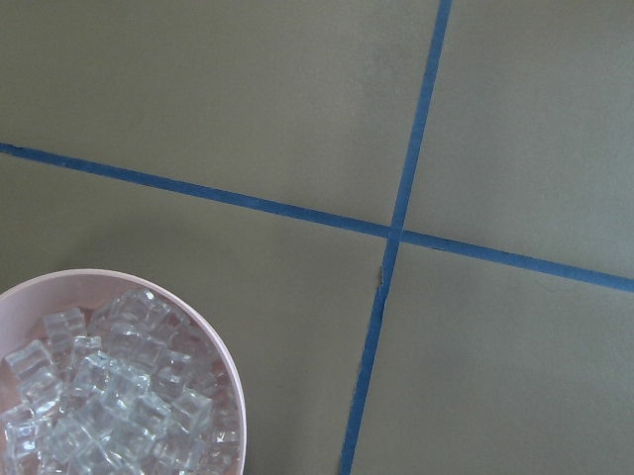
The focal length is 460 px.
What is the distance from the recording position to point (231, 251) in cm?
38.1

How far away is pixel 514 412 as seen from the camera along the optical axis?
0.355m

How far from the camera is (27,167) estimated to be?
39.8cm

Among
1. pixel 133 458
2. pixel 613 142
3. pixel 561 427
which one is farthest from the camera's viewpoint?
pixel 613 142

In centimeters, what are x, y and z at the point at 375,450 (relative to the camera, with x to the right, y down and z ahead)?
(4.5, 16.7, 35.6)

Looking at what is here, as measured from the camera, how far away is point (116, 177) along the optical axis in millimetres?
393

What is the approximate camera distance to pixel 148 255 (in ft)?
1.258

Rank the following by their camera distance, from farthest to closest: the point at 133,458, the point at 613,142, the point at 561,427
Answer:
the point at 613,142
the point at 561,427
the point at 133,458

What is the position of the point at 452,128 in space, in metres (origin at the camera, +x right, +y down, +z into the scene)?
(0.112, -0.091, 0.384)

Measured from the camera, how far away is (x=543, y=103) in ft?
1.256

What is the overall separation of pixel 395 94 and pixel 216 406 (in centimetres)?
28.3

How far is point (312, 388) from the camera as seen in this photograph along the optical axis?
1.194ft

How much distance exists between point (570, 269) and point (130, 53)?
416 millimetres

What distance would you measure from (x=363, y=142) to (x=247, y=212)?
11.4 centimetres

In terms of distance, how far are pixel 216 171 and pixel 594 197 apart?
12.31 inches

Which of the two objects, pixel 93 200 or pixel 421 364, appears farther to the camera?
pixel 93 200

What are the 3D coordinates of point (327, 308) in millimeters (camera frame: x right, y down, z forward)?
(7, 59, 371)

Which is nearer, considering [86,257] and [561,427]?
[561,427]

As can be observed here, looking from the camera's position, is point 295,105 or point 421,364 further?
point 295,105

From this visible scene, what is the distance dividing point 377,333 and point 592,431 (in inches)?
7.06

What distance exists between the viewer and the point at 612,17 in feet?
1.276

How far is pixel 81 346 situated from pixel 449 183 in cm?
30.8

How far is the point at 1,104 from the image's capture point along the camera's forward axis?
1.335ft
